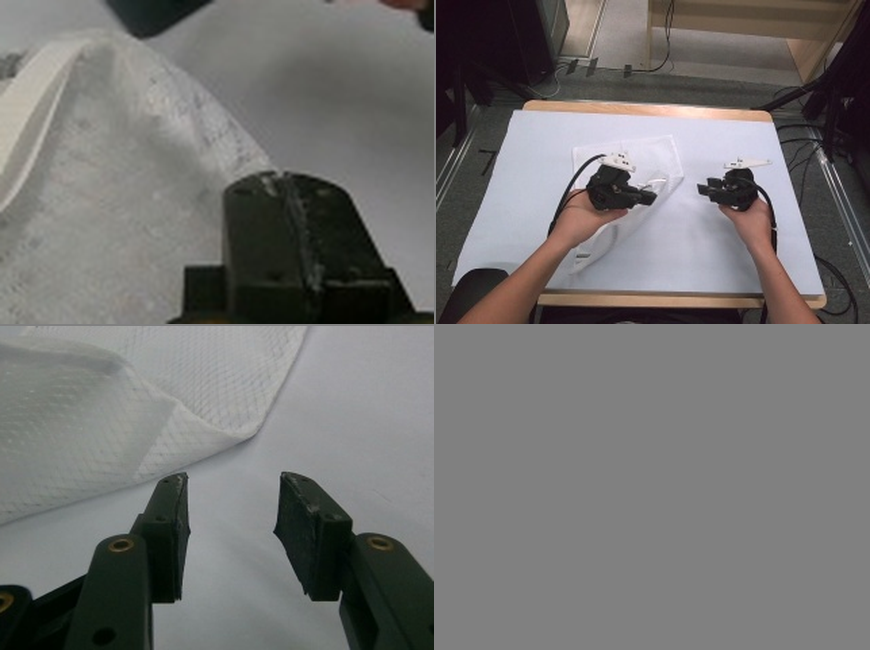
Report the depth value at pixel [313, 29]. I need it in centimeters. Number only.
34.9
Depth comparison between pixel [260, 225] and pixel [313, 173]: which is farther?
pixel [313, 173]
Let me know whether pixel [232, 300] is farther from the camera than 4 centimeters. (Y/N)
Y
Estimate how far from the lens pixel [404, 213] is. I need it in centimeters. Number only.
29.7
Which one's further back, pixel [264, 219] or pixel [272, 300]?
pixel [264, 219]
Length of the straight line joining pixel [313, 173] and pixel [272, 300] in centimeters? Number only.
21.4
